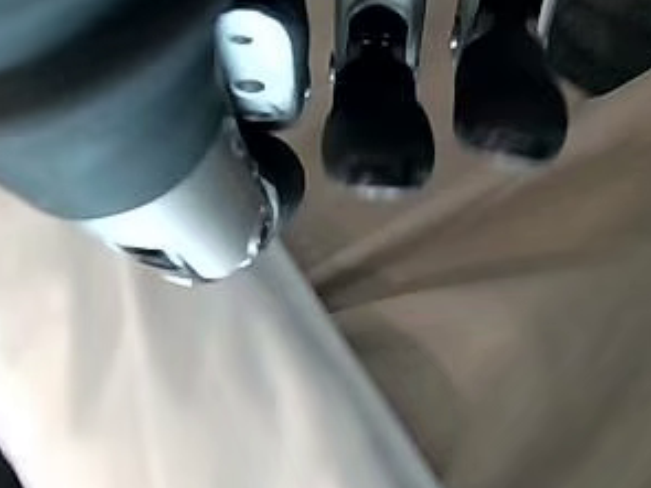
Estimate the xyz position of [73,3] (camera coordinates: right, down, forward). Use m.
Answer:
(-0.021, -0.021, 0.055)

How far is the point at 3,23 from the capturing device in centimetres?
5.4

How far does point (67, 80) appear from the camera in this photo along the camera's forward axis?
0.201 ft

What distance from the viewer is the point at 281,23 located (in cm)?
11.4

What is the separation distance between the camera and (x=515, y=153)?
119mm

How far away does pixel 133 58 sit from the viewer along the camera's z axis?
63 mm

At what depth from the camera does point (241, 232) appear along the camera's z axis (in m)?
0.115

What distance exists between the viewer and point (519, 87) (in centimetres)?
11.9

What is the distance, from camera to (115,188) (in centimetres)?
7.8

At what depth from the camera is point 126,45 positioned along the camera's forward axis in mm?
61
